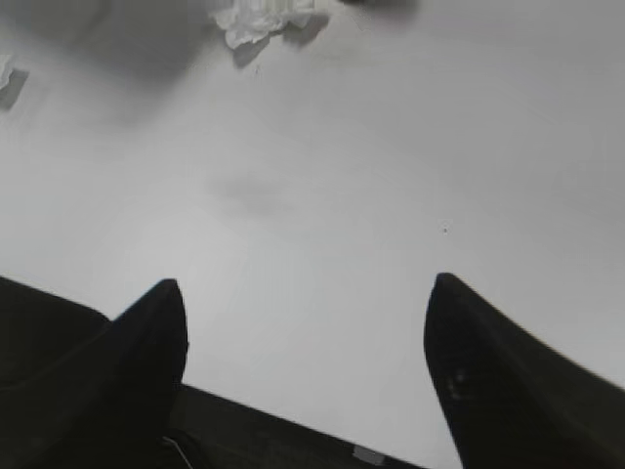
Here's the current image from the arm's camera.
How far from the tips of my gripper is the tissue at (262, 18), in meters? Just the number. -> 0.334
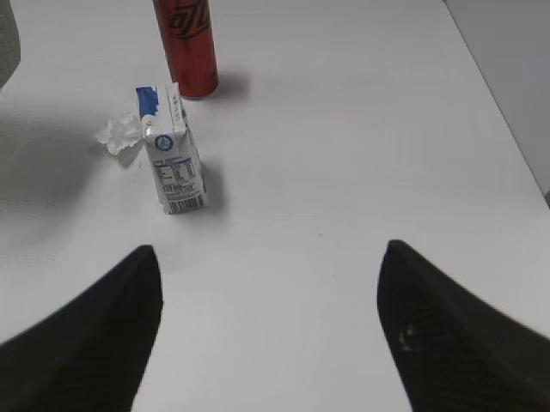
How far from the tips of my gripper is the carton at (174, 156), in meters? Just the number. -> 0.234
